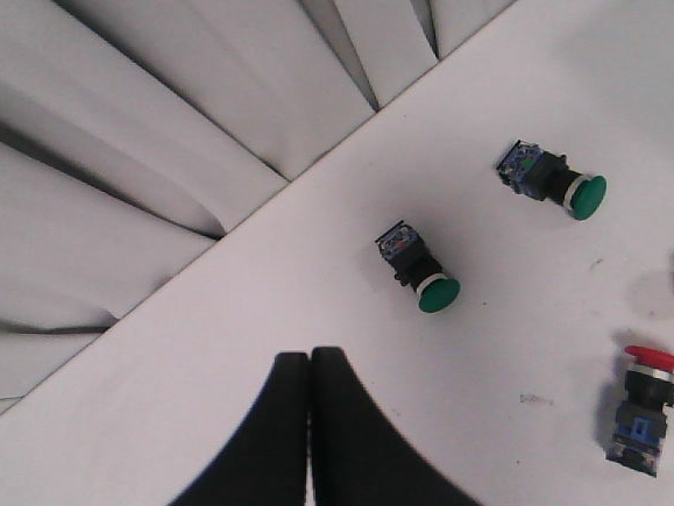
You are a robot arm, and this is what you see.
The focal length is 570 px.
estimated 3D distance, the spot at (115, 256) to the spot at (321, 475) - 49.6cm
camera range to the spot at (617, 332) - 44.4cm
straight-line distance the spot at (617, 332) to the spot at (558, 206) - 11.2cm
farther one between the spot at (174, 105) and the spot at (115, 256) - the spot at (115, 256)
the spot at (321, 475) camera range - 8.4cm
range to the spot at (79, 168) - 44.9cm
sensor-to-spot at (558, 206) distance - 49.2cm
